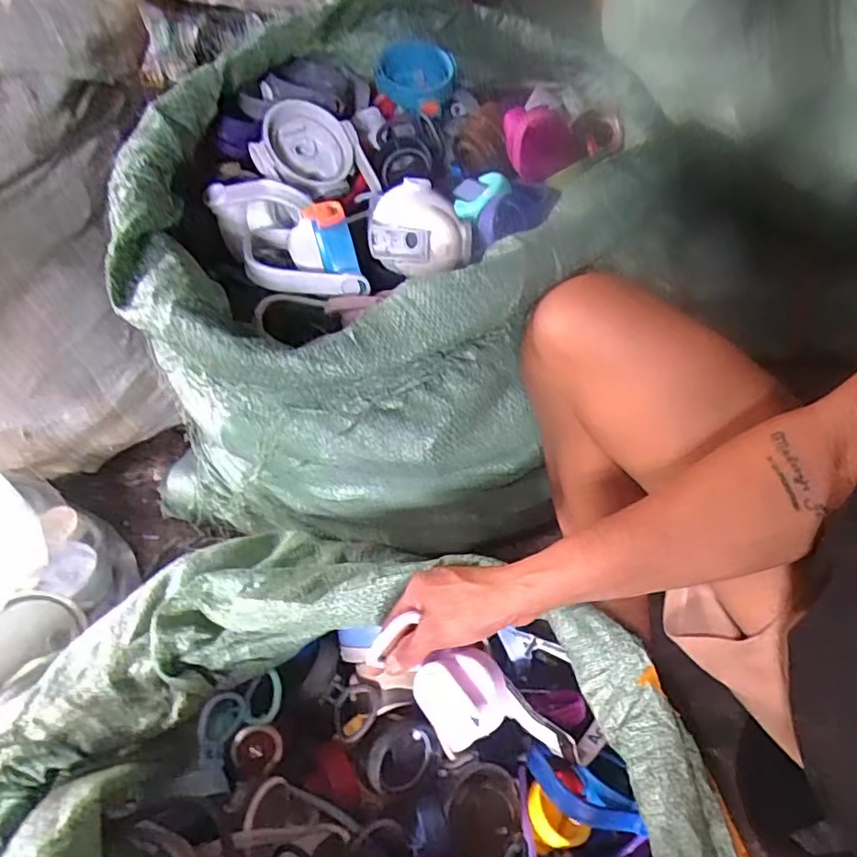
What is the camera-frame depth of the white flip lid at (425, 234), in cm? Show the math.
Edges: (367, 231), (470, 231)
Real size across the view ≈ 10.1 cm
Apparent size = 470 - 367 = 103 px
Focal length ≈ 580 px
Depth = focal length * real size / apparent size = 580 * 10.1 / 103 = 56.9 cm
